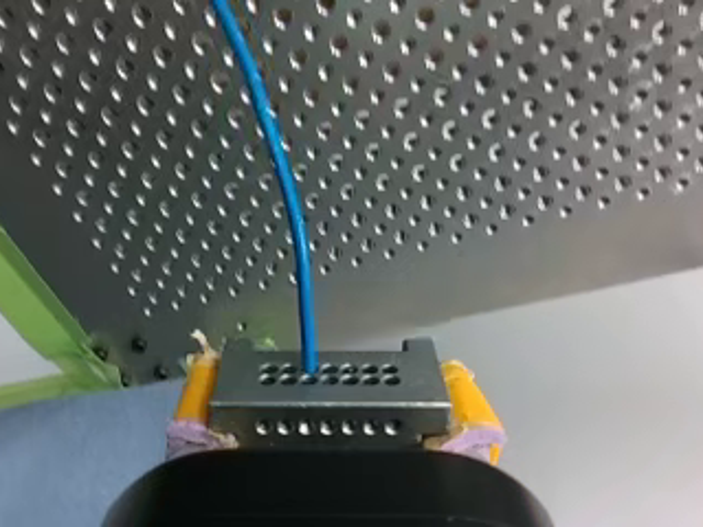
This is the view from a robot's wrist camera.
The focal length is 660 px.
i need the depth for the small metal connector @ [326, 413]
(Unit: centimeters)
About 12 centimetres from the camera.
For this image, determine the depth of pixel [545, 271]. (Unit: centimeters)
The depth is 40 centimetres.
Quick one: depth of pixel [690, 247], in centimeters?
Looks like 39 centimetres.
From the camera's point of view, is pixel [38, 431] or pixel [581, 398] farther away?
The more distant is pixel [38, 431].
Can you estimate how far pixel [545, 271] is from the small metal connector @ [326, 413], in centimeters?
The distance is about 31 centimetres.
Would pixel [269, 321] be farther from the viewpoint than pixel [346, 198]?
Yep
